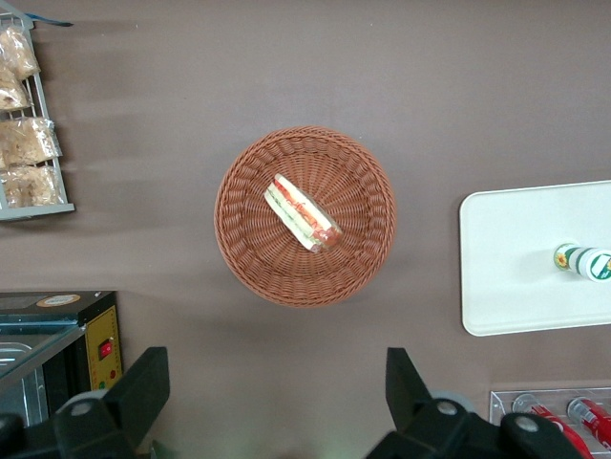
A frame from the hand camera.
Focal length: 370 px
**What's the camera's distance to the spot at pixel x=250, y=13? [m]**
The camera is 0.574m from the spot at pixel x=250, y=13.

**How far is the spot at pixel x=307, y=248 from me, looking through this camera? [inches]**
I'd say 23.1in.

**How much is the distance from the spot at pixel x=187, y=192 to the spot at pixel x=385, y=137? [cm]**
I'd say 33.9cm.

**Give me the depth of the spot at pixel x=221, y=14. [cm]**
The depth is 57.3cm.

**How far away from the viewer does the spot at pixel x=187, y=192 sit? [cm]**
Its depth is about 61.3cm.

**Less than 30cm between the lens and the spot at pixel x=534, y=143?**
no

